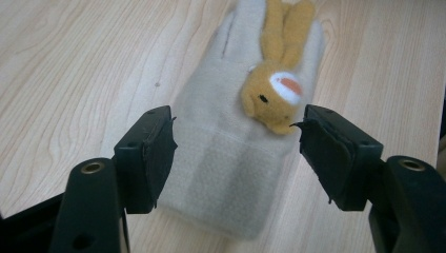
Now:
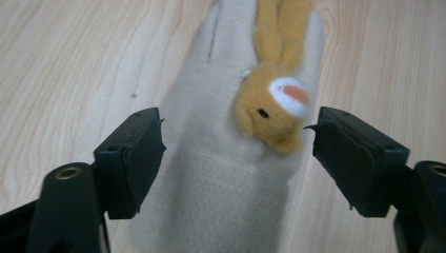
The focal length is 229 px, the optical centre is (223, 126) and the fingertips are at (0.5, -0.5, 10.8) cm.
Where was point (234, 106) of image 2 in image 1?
[240, 93]
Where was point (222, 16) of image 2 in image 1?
[236, 21]
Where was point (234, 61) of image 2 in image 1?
[243, 58]
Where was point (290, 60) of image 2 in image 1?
[290, 60]
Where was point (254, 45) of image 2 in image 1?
[260, 46]
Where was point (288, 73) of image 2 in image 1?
[287, 69]
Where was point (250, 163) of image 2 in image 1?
[251, 140]
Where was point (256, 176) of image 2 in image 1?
[255, 150]
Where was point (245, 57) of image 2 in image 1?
[252, 55]
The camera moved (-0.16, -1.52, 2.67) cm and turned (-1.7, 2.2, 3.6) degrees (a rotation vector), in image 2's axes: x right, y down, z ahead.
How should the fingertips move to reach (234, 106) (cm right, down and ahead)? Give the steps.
In image 1: (240, 93)
Lens distortion: small
With the camera's turn undone = (240, 93) rotated by (1.7, -2.2, -3.6) degrees = (229, 85)
Parallax in y = 85 - 106 = -21 px
Pixels from centre = 85 - 126 = -41 px
Depth = (focal length · move down - pixels from centre · move ahead) / parallax = (229 · (-1.52) - (-41) · 2.67) / (-21) = (-348.08 - (-109.47)) / (-21) = -238.61 / (-21) = 11.4 cm
Right of the camera = (x - centre x) · depth / focal length = (234 - 223) · 11.4 / 229 = 0.5 cm
Down from the camera = (y - centre y) · depth / focal length = (106 - 126) · 11.4 / 229 = -1.0 cm
Offset = (right, down, depth) - fingertips = (0.5, -1.0, 11.4) - (0.5, -0.5, 10.8) = (0.0, -0.5, 0.6) cm
Would closing now pinch that exact spot? maybe
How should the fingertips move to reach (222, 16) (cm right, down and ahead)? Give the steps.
In image 1: (236, 21)
Lens distortion: small
With the camera's turn undone = (236, 21) rotated by (1.7, -2.2, -3.6) degrees = (220, 12)
Parallax in y = 12 - 16 = -4 px, too small to triangulate
Estimated depth ≈ 14.3 cm
Right of the camera = (x - centre x) · depth / focal length = (222 - 223) · 14.3 / 229 = -0.1 cm
Down from the camera = (y - centre y) · depth / focal length = (16 - 126) · 14.3 / 229 = -6.9 cm
Offset = (right, down, depth) - fingertips = (-0.1, -6.9, 14.3) - (0.5, -0.5, 10.8) = (-0.6, -6.4, 3.5) cm
Would closing now pinch that exact spot? no
